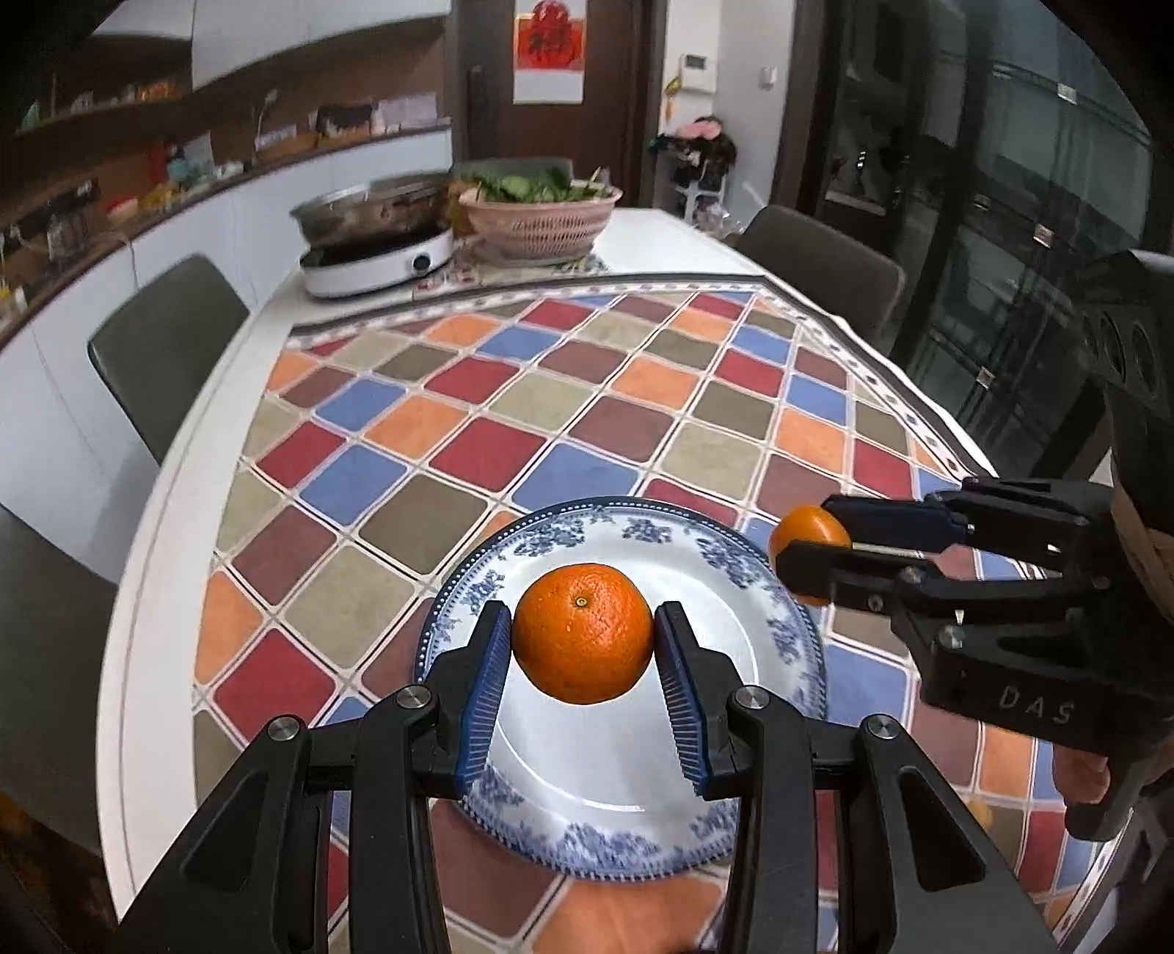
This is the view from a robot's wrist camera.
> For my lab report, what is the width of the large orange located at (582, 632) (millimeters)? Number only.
36
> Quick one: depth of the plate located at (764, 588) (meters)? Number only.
0.249
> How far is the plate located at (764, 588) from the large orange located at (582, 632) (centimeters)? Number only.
18.3
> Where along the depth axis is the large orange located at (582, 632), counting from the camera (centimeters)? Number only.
10.3
